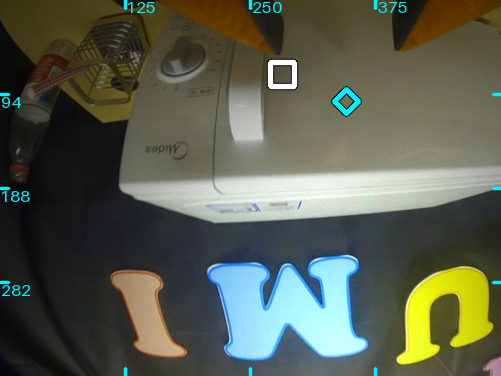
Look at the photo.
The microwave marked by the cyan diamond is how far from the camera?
17.5cm
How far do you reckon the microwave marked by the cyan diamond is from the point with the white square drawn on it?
5.1cm
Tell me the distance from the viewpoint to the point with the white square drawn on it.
18.4cm
